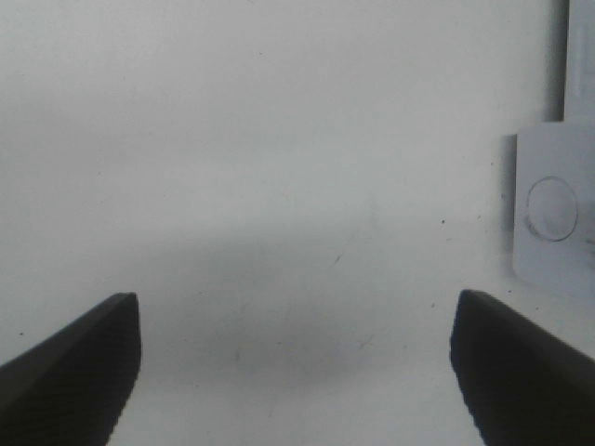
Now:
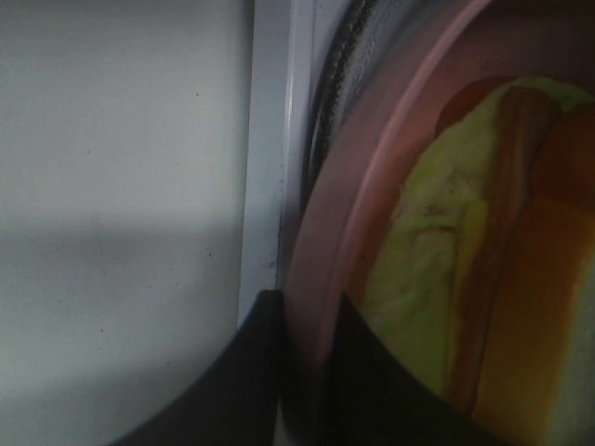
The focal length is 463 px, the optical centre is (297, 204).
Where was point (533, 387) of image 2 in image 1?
out of view
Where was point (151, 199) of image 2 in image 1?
out of view
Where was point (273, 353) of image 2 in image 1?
on the gripper
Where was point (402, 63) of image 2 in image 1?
out of view
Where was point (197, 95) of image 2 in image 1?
out of view
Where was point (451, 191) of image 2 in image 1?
out of view
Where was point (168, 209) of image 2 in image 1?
out of view
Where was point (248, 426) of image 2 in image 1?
on the gripper
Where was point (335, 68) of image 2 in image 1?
out of view
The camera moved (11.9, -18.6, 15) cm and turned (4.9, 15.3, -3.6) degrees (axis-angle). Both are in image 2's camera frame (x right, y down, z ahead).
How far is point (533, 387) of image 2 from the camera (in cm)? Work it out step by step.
Match in image 1: out of view, so can't triangulate
Depth by eye ≈ 15.2 cm
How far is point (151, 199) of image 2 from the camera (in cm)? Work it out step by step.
Match in image 1: out of view, so can't triangulate
Depth by eye ≈ 17.6 cm
